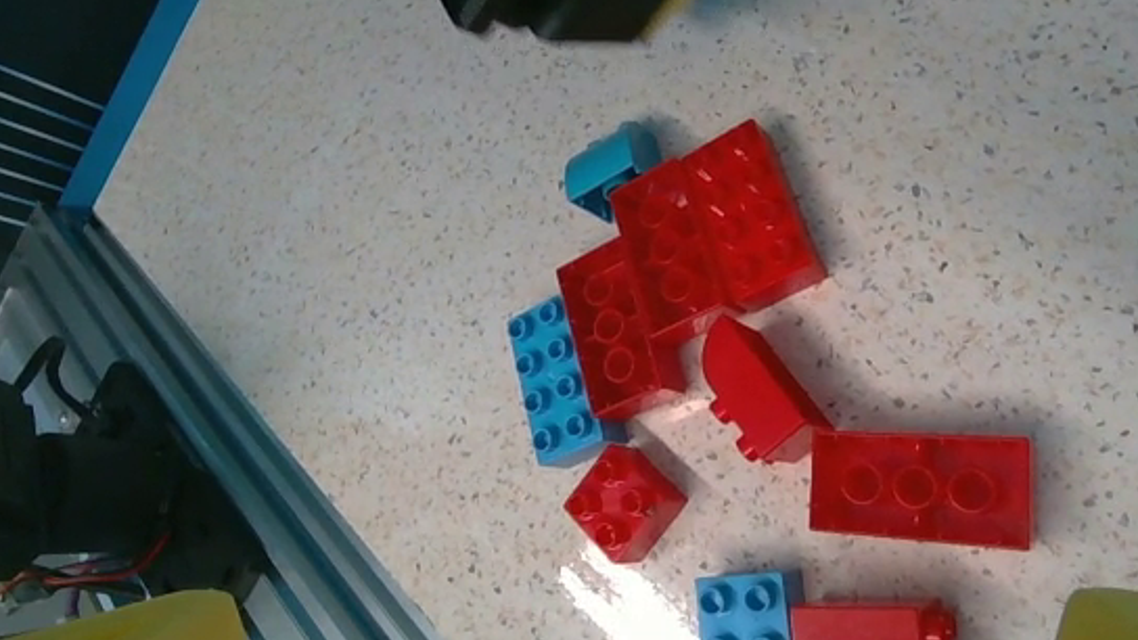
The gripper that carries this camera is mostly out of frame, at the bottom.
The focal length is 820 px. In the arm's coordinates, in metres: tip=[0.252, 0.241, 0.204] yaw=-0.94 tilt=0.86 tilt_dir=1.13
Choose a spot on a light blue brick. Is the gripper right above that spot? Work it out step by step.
Light blue brick: pixel (624, 155)
Going straight down, the gripper lands at: (949, 577)
Gap right in the picture ≈ -0.097 m
Gap up in the picture ≈ 0.155 m
Picture right, in the arm's axes = (cos(yaw), sin(yaw)) = (cos(-0.94), sin(-0.94)) = (0.590, -0.808)
Picture up, in the arm's axes = (-sin(yaw), cos(yaw)) = (0.808, 0.590)
Move = gap right · picture right + gap up · picture up = -0.097 · (0.590, -0.808) + 0.155 · (0.808, 0.590) = (0.068, 0.170) m
Goal = tip + move = (0.252, 0.241) + (0.068, 0.170) = (0.320, 0.411) m
Distance to move = √(0.068² + 0.170²) = 0.183 m
Lined up (within 0.02 m)? 0.183 ≥ 0.02, so no
